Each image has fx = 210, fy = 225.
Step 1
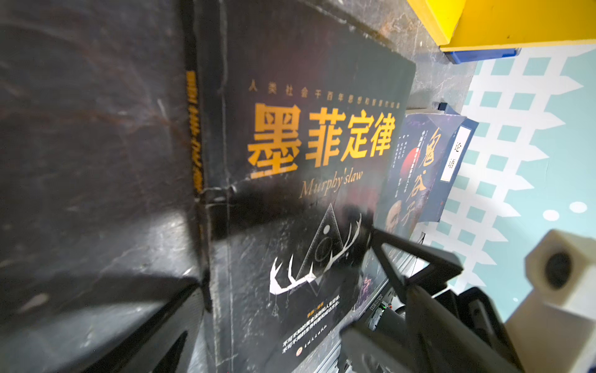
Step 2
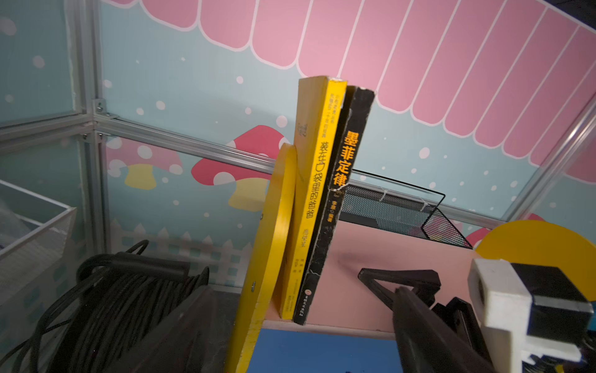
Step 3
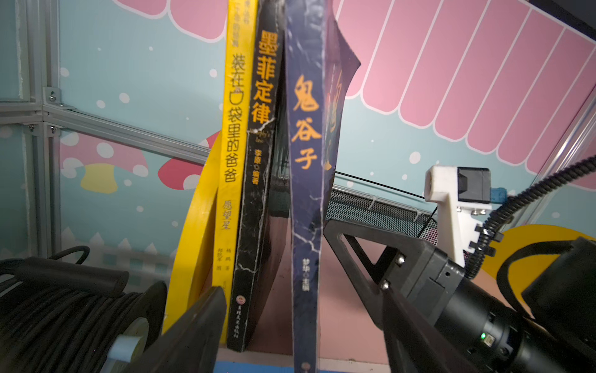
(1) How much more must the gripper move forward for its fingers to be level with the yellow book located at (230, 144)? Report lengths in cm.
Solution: 4.5 centimeters.
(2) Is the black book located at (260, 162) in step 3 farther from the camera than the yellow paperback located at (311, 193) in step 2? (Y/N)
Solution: N.
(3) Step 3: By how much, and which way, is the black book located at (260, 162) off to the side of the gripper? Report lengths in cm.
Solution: Left by 2.1 centimeters.
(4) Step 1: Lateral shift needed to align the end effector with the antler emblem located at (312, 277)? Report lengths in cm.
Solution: Right by 0.8 centimeters.
